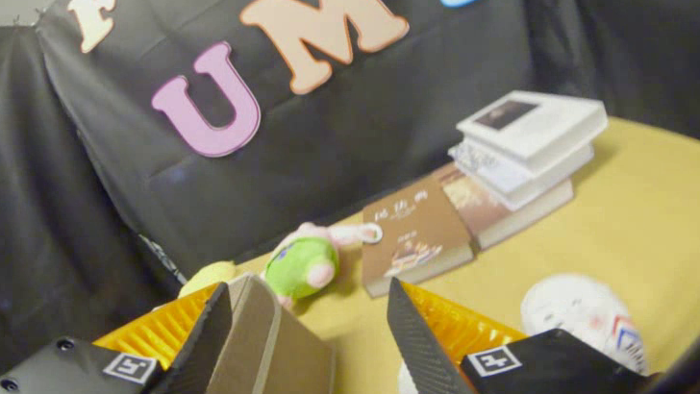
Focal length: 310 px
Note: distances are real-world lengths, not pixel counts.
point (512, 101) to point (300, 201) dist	0.641 m
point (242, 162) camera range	0.878 m
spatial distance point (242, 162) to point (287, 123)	0.190 m
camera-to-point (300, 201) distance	0.912 m
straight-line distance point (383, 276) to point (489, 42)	0.715 m
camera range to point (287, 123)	0.831 m
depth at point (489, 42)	0.683 m
